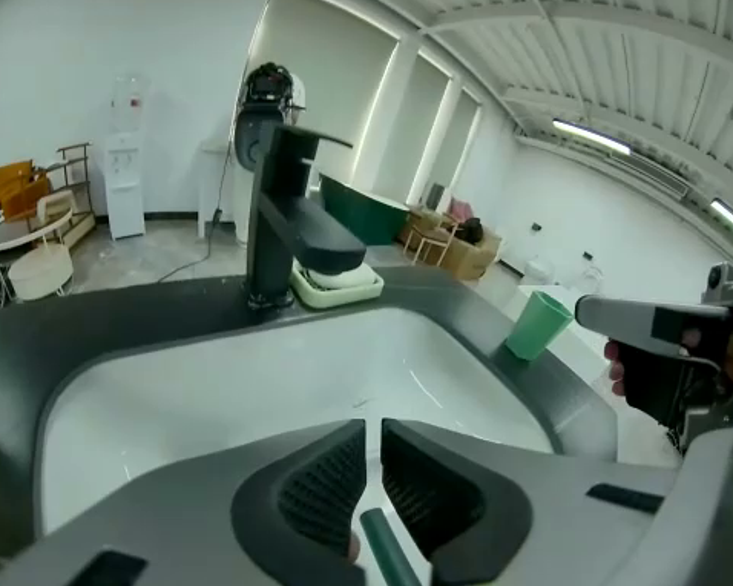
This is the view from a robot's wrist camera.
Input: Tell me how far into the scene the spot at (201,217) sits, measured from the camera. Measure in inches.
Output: 75.8 in
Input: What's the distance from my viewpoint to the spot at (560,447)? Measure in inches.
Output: 7.8 in
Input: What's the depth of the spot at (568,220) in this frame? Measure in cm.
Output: 401.8 cm
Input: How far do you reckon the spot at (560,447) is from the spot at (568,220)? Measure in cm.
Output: 594.0 cm
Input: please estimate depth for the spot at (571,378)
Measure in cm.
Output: 32.9 cm
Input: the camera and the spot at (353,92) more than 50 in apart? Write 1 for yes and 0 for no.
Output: 1
